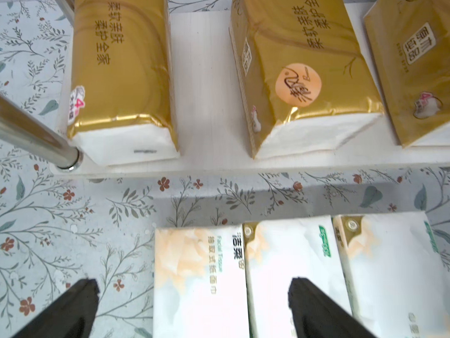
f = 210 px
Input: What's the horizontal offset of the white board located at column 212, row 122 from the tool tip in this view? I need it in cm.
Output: 1.4 cm right
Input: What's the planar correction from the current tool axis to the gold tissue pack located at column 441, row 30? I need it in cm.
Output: 19.4 cm right / 10.6 cm up
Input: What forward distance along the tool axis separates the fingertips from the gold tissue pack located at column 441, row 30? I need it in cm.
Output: 13.4 cm
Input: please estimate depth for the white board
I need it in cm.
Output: 22.5 cm
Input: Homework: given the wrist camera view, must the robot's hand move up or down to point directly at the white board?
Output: up
